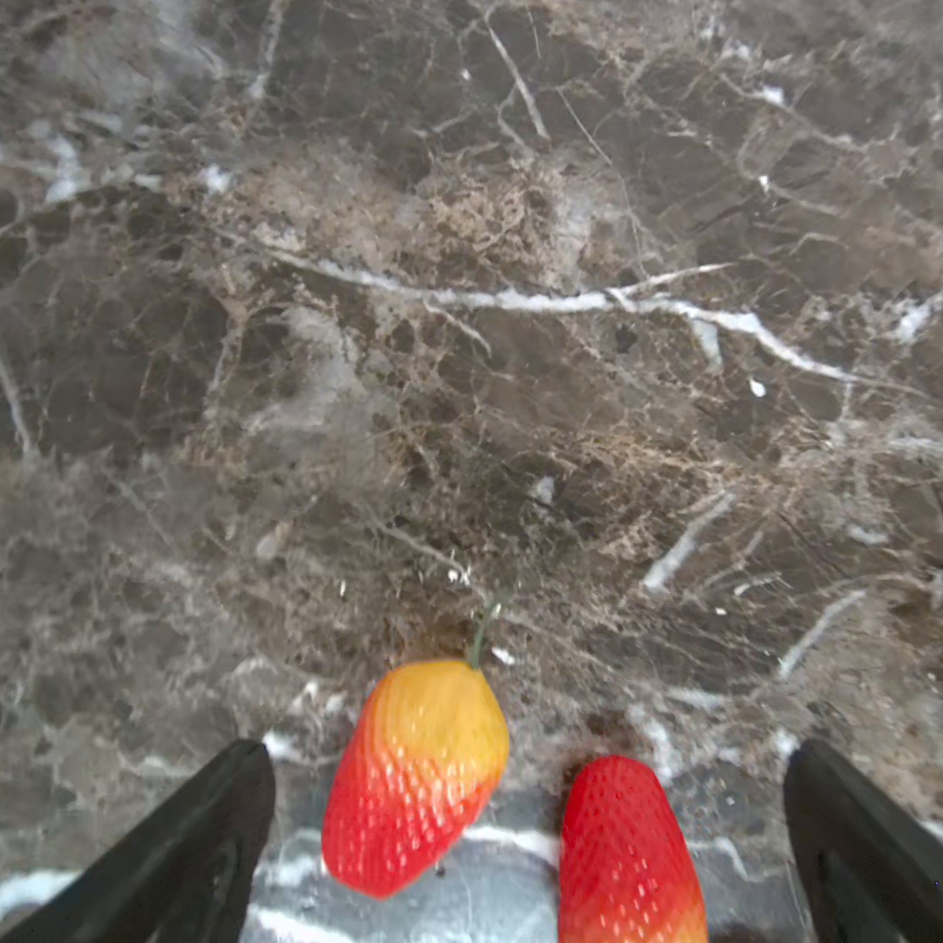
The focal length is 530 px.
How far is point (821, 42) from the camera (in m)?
0.204
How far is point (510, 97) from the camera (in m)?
0.184
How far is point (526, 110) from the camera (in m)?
0.185
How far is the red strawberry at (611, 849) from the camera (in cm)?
15.0
